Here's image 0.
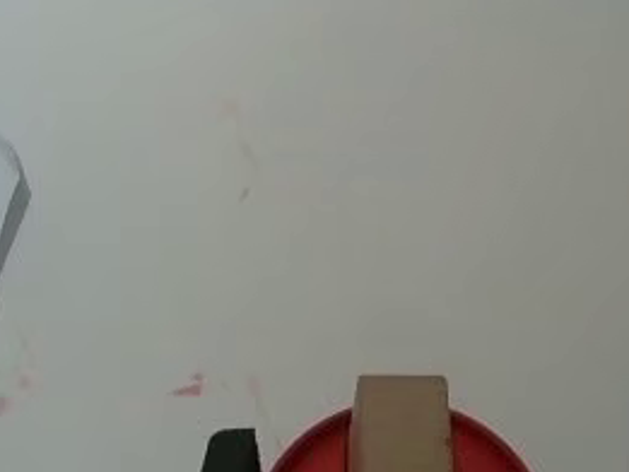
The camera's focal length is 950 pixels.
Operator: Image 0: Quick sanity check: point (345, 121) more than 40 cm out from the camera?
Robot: nope
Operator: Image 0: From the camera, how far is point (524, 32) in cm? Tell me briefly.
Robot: The camera is separated from point (524, 32) by 32.6 cm.
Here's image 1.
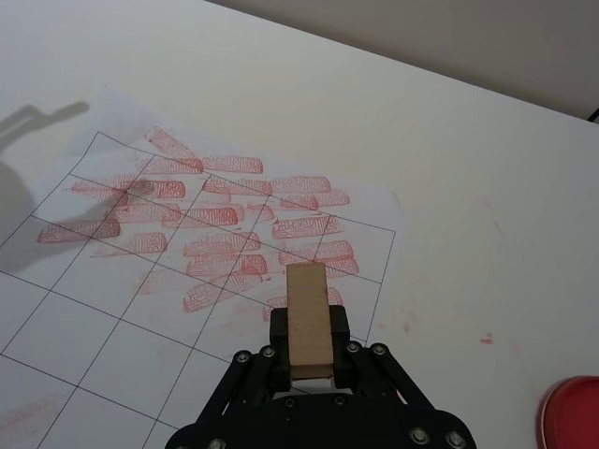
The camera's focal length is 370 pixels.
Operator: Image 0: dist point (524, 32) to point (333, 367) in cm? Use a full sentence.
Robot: The segment joining point (524, 32) and point (333, 367) has a length of 14.8 cm.
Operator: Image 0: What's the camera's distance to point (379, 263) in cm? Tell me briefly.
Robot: From the lens, point (379, 263) is about 26.9 cm away.
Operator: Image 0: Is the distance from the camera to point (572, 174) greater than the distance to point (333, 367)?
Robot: yep
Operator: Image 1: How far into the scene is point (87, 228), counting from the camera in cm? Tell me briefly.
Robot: Point (87, 228) lies at roughly 21.2 cm from the camera.
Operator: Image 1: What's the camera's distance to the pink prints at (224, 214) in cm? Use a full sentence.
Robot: From where the picture was taken, the pink prints at (224, 214) are about 22.5 cm away.
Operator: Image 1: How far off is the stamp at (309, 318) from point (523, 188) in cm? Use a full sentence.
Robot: Taking depth into account, point (523, 188) and the stamp at (309, 318) are 19.9 cm apart.
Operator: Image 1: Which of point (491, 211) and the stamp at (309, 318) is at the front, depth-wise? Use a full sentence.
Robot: Of the stamp at (309, 318) and point (491, 211), the one nearer the lens is the stamp at (309, 318).
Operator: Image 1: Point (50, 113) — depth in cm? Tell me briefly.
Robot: The distance between the lens and point (50, 113) is 24.9 cm.
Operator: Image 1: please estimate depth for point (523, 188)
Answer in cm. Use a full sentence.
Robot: From where the picture was taken, point (523, 188) is about 26.0 cm away.
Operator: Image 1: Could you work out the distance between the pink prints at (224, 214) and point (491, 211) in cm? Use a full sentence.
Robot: The vector from the pink prints at (224, 214) to point (491, 211) has a length of 17.7 cm.
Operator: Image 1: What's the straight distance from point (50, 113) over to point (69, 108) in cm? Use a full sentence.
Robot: Measured in 3D, the distance from point (50, 113) to point (69, 108) is 1.3 cm.
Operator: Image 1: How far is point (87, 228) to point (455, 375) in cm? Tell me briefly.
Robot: Point (87, 228) and point (455, 375) are 21.9 cm apart.
